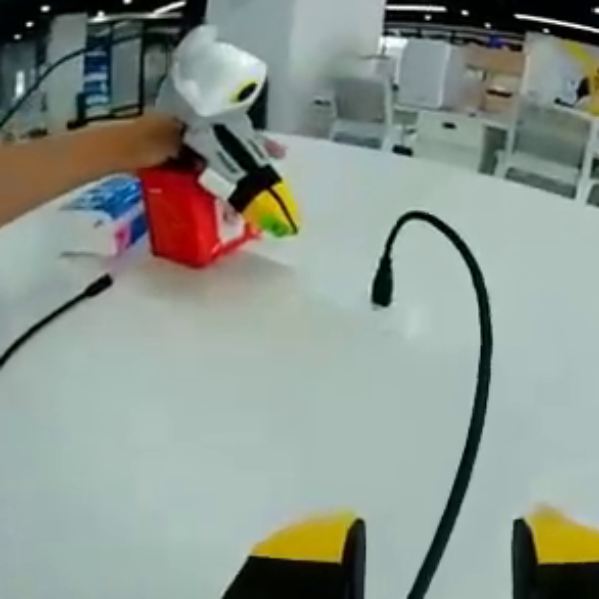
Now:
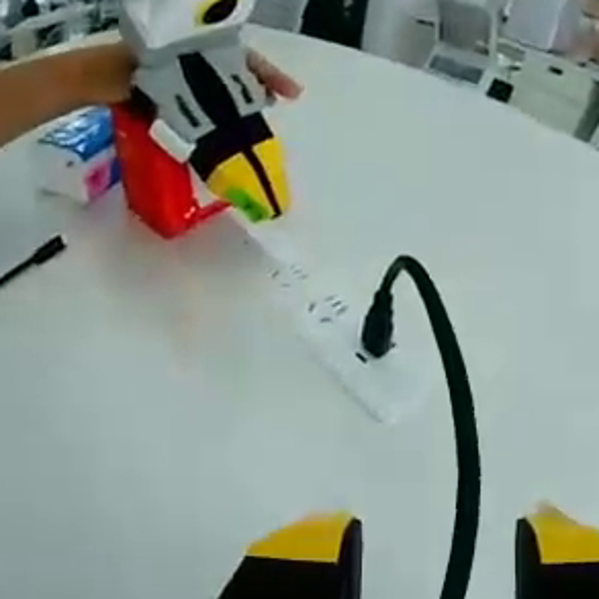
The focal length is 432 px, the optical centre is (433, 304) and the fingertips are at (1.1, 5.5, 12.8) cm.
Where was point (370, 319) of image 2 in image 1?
[377, 279]
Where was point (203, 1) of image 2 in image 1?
[242, 81]
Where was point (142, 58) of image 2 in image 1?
[191, 124]
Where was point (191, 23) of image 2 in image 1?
[230, 99]
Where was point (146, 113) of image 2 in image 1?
[190, 167]
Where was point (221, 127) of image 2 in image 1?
[250, 174]
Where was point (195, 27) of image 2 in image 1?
[231, 102]
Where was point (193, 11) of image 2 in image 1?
[234, 89]
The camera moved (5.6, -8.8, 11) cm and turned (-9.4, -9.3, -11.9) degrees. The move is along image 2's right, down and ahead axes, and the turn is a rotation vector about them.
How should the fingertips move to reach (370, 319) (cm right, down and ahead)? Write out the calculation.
Same point in image 1: (377, 279)
Lens distortion: small
Without the rotation = (377, 279) rotated by (9.4, 9.3, 11.9) degrees = (461, 203)
Shift in y = 203 − 319 = -116 px
Pixels from centre = 203 − 304 = -101 px
Depth = (focal length × move down − pixels from centre × move ahead) / shift = (432 × (-8.8) − (-101) × 11) / (-116) = (-3801.6 − (-1111)) / (-116) = -2690.6 / (-116) = 23.2 cm
Right of the camera = (x − centre x) × depth / focal length = (370 − 433) × 23.2 / 432 = -3.4 cm
Down from the camera = (y − centre y) × depth / focal length = (319 − 304) × 23.2 / 432 = 0.8 cm
Offset = (right, down, depth) − fingertips = (-3.4, 0.8, 23.2) − (1.1, 5.5, 12.8) = (-4.5, -4.7, 10.4) cm
Between the fingers? no
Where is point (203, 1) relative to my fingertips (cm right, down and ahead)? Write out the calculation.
Same point in image 1: (242, 81)
Lens distortion: too large to triangulate
Depth ≈ 16.2 cm
Right of the camera ≈ -12.2 cm
Down from the camera ≈ -16.1 cm
Offset = (right, down, depth) − fingertips = (-12.2, -16.1, 16.2) − (1.1, 5.5, 12.8) = (-13.3, -21.6, 3.4) cm
Between the fingers? no
